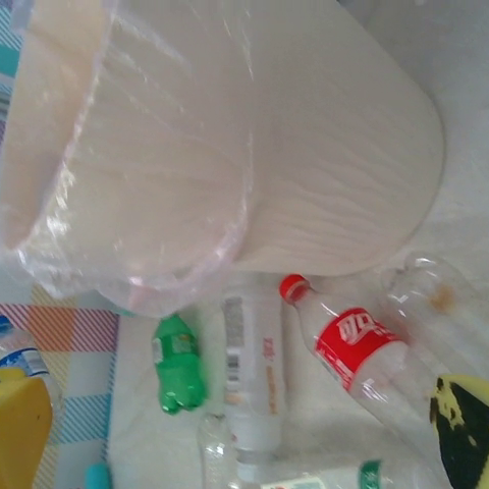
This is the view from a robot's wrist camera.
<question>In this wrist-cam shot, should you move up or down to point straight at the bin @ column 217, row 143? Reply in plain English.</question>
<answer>For the fingers to point right at the bin, the wrist-cam view says move up.</answer>
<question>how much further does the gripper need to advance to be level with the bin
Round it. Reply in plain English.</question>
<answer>Along the gripper's pointing direction, the bin lies ahead of the fingertips by 13 cm.</answer>
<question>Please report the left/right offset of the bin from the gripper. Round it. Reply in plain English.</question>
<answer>The lateral offset of the bin from the gripper fingertips is 1 cm to the left.</answer>
